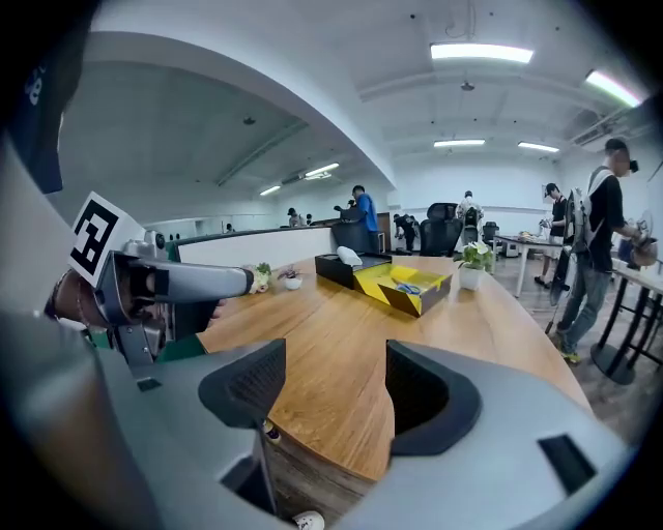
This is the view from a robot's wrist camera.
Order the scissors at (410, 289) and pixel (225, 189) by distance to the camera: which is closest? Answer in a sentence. In the comparison between the scissors at (410, 289) and pixel (225, 189), the closer to the camera is the scissors at (410, 289).
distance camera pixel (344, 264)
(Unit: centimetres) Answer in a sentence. From the viewpoint of this photo, pixel (344, 264) is 49.9 centimetres away.
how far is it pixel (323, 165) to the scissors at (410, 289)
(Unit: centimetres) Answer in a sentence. The distance of pixel (323, 165) from the scissors at (410, 289) is about 532.5 centimetres.
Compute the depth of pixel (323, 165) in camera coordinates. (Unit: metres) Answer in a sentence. From the lens, pixel (323, 165) is about 4.555 metres away.
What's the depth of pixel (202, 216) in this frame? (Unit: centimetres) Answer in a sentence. The camera is separated from pixel (202, 216) by 469.1 centimetres.
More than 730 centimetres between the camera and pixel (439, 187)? no
